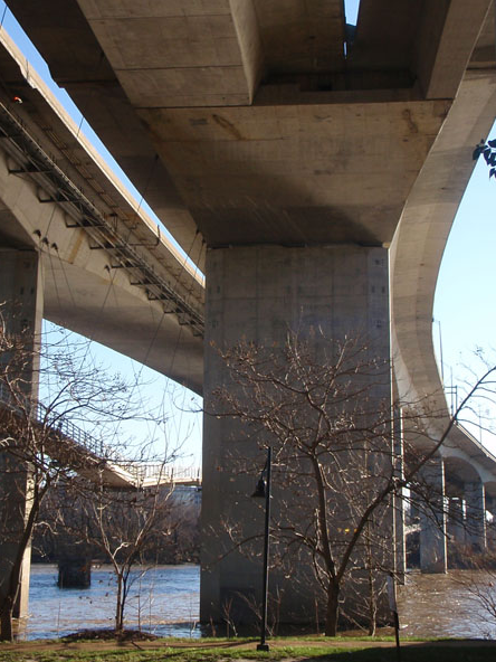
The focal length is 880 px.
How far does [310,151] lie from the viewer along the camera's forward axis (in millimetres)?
24494

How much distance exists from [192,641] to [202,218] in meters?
16.0

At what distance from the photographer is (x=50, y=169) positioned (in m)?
29.5

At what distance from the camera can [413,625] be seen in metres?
31.7

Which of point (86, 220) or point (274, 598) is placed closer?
point (274, 598)

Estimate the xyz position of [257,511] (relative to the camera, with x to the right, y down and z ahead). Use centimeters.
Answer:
(31, 587, 2846)

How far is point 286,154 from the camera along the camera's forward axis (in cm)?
2463

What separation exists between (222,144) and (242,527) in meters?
12.3

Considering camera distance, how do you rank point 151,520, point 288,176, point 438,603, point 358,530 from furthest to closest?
point 438,603, point 288,176, point 151,520, point 358,530

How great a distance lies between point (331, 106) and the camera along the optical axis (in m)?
22.6

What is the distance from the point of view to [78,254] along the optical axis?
3527 centimetres

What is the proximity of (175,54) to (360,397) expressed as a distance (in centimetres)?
1139

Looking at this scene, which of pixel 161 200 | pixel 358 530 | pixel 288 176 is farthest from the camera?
pixel 161 200

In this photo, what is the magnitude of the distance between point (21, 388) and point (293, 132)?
14.3 metres

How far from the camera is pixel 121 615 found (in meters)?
19.5

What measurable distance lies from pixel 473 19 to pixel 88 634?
53.0 feet

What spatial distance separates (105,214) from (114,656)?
23026mm

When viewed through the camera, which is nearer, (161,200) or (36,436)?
(36,436)

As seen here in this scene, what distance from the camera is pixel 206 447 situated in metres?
29.4

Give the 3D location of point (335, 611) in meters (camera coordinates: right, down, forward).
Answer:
(1.78, 5.67, 17.79)

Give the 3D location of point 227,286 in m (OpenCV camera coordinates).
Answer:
(-0.72, -1.54, 30.49)

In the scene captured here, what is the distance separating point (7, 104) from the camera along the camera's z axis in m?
25.9

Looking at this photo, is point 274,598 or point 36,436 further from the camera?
point 274,598
